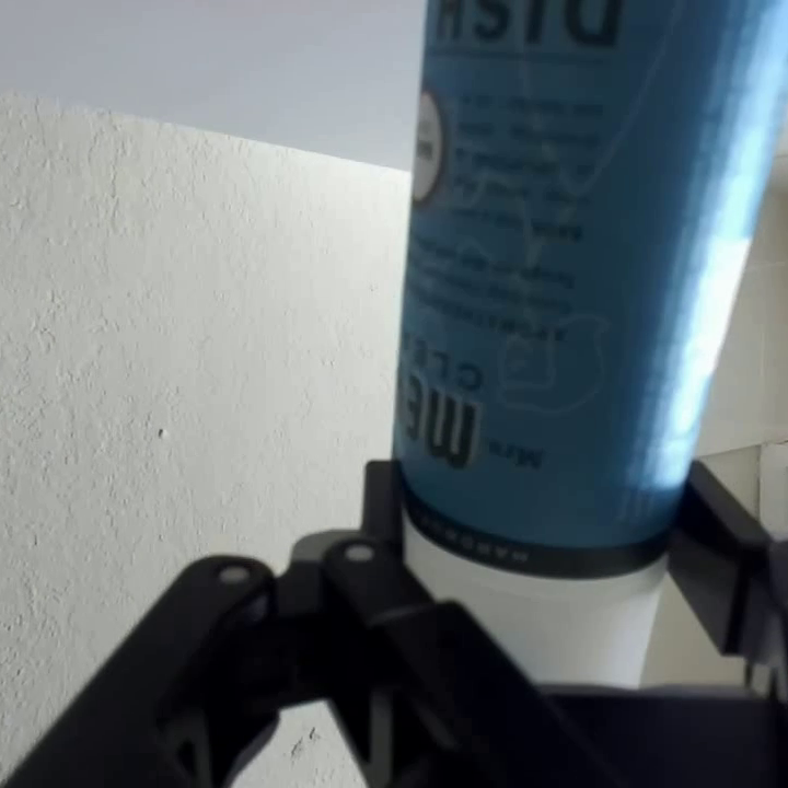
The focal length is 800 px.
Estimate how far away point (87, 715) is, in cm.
8.6
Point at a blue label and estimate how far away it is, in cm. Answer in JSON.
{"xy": [602, 102], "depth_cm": 10.4}
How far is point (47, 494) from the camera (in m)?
0.466
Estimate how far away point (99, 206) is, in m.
0.473
